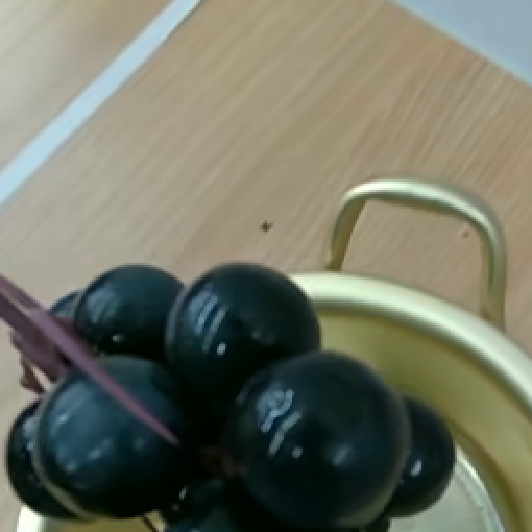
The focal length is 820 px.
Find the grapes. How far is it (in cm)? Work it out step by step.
Position in the image: (274, 434)
Edge pixels: (267, 507), (375, 375)
Span in the image = sqrt((375 - 267)**2 + (507 - 375)**2) = 171 px
Actual span ~ 2.2 cm
Depth = focal length * actual span / span in the image = 820 * 2.2 / 171 = 10.5 cm
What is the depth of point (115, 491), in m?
0.10
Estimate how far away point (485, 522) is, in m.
0.28
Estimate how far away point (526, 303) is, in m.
0.30
